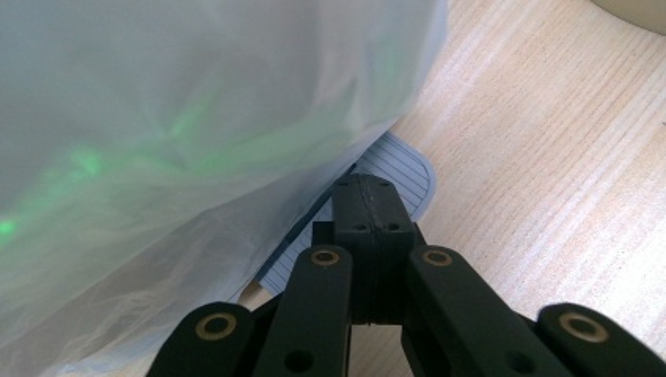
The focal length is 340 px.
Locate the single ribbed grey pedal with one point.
(401, 168)
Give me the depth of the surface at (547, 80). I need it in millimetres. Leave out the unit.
125
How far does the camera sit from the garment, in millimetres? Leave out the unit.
Garment not found
